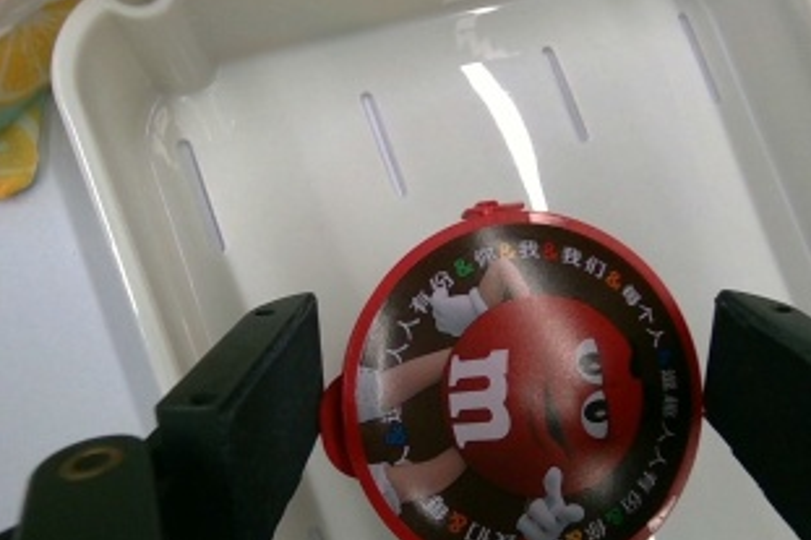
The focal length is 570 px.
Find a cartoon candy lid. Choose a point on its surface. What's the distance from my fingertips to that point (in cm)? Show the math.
Where the fingertips would meet: at (510, 319), depth ≈ 11.2 cm
Cartoon candy lid: at (509, 410), depth ≈ 8.8 cm
Ahead = object depth - fingertip depth = 8.8 - 11.2 = -2.4 cm
Right of the fingertips ≈ -0.2 cm
Down from the fingertips ≈ 1.3 cm
Straight-line distance = √(ahead² + right² + down²) = √((-2.4)² + (-0.2)² + 1.3²) = 2.7 cm
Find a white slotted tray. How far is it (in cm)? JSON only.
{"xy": [303, 110], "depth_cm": 17.3}
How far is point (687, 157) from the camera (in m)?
0.20
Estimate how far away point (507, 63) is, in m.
0.19
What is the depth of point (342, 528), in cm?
15.9
